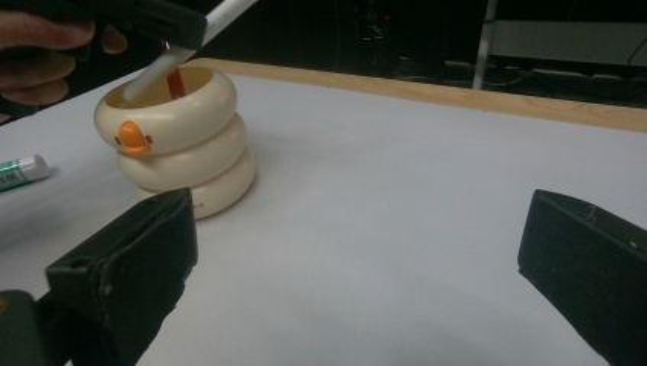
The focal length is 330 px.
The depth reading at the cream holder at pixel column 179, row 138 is 22.2 centimetres.
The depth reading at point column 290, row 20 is 152.9 centimetres.
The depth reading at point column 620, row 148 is 28.5 centimetres.
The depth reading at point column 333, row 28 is 147.9 centimetres.
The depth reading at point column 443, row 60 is 164.0 centimetres.
